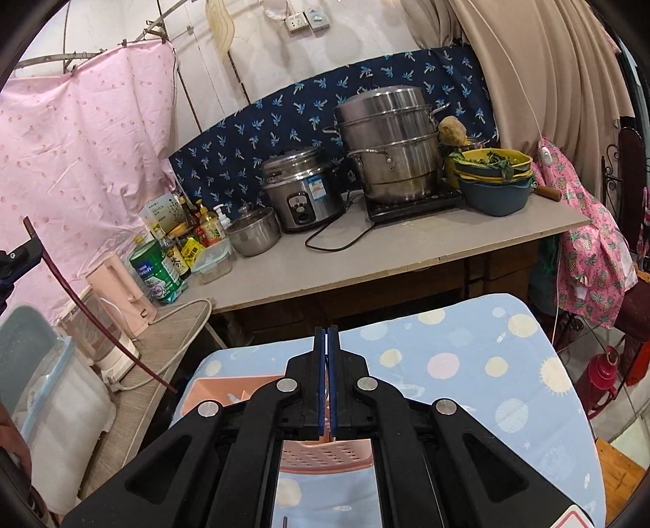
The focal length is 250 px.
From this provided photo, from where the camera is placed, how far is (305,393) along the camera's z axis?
0.077 metres

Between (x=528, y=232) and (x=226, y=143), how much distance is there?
44.66 inches

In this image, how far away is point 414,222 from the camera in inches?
25.73

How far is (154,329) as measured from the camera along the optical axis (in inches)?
22.81

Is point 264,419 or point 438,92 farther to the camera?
point 438,92

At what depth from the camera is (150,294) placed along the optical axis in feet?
2.363

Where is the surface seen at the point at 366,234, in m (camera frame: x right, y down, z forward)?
(0.110, -0.107, 0.685)

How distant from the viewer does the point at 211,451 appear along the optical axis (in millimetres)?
50

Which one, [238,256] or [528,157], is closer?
[528,157]

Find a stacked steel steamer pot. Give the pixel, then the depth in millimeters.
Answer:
[390, 146], 563 millimeters

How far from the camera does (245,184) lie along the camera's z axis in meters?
1.067

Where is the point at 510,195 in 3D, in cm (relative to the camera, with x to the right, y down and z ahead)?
(45.6, -19.2, 48.3)

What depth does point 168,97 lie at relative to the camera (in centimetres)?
81.6

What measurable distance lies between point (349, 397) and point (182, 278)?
978mm

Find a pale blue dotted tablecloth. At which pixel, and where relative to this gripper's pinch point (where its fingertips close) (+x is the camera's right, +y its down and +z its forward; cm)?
(467, 366), offset (20.0, 9.6, 17.2)

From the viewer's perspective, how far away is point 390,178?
62.6 cm

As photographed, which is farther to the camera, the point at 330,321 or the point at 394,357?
the point at 330,321

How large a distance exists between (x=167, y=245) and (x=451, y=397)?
3.254ft

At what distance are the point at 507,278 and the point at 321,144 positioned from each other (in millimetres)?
835

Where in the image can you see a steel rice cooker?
(303, 195)
